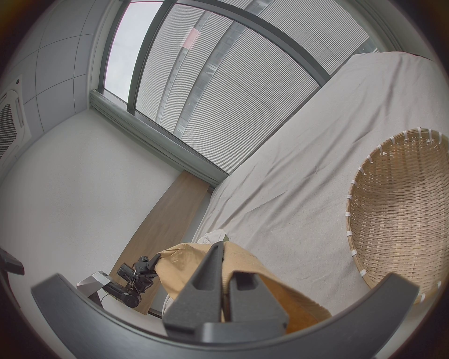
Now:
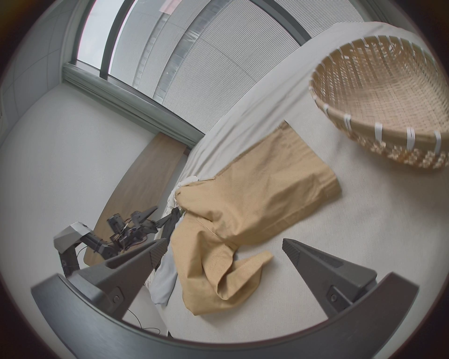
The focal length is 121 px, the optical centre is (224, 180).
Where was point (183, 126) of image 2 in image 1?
[207, 167]
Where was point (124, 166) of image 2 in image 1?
[149, 203]
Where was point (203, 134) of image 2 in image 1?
[227, 175]
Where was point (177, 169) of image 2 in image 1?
[200, 208]
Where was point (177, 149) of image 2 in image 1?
[201, 188]
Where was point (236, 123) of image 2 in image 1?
[263, 181]
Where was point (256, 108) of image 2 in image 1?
[284, 171]
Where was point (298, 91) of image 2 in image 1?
[329, 166]
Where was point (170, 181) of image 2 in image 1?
[193, 220]
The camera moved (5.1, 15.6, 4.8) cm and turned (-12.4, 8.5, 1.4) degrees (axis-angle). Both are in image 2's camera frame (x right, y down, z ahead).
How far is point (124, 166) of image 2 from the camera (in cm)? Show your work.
Same point in image 1: (149, 203)
Lens distortion: too large to triangulate
Depth by eye: about 96.5 cm
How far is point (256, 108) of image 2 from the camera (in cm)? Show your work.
Same point in image 1: (284, 171)
Lens distortion: too large to triangulate
Depth by eye: about 48.0 cm
